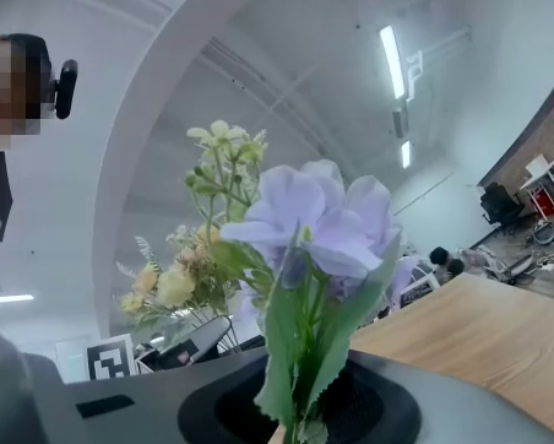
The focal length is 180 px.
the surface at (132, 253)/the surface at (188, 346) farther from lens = surface at (132, 253)
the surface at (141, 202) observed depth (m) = 2.8
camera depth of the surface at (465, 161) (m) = 3.3
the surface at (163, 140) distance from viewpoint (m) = 2.3
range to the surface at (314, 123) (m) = 2.9
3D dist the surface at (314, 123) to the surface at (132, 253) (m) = 4.3
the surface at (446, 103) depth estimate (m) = 2.7
